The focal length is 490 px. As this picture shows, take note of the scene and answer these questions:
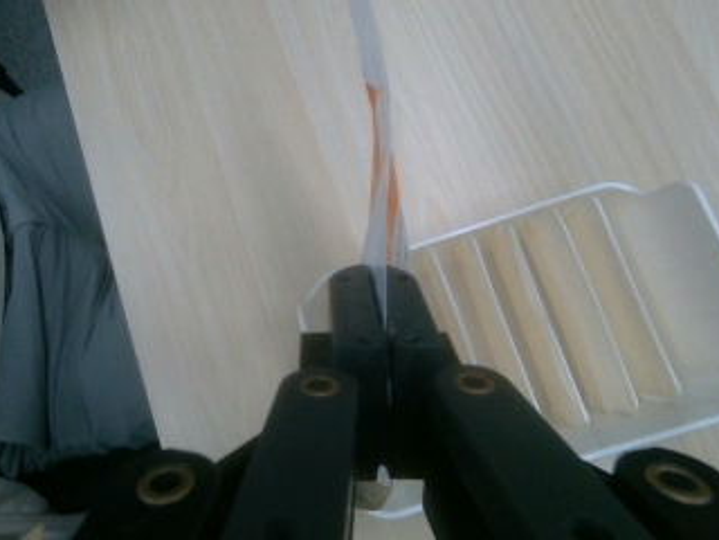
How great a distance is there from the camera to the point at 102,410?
427 mm

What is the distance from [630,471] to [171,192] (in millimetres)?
385

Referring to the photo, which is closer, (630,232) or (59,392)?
(630,232)

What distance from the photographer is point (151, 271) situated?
1.234ft

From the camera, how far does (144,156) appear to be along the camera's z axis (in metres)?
0.392

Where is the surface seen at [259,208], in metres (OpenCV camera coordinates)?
(-0.079, -0.049, 0.380)

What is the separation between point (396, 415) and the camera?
8.2cm

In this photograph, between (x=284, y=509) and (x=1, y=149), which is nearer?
(x=284, y=509)

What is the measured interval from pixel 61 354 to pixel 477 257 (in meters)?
0.372

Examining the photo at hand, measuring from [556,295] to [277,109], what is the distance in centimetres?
25.3

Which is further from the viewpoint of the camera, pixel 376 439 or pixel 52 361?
pixel 52 361

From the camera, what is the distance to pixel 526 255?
32.9 cm

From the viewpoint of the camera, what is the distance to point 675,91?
1.249ft

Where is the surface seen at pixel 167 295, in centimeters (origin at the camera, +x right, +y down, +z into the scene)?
(-15.1, 2.0, 37.2)

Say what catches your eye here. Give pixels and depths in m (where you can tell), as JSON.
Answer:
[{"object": "ribbed tray", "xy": [702, 327], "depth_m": 0.294}, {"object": "pouch", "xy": [380, 158]}]

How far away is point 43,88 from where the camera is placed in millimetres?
480

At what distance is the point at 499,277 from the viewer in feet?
1.097

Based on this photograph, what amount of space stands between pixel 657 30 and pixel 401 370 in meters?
0.428
